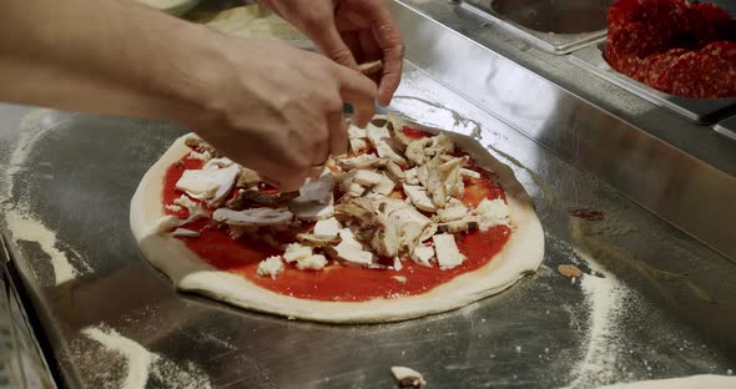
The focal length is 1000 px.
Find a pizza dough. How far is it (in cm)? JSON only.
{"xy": [309, 309], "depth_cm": 72.0}
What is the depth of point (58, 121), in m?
0.94
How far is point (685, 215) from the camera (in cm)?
80.9
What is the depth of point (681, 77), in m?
0.87
